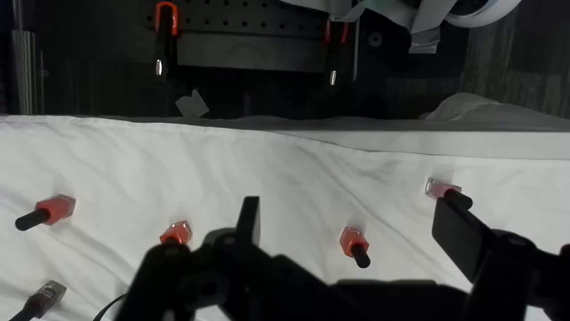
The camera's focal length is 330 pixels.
Q1. What width must the gripper clear to close on the orange-red bottle, in mm? Number only.
A1. 36

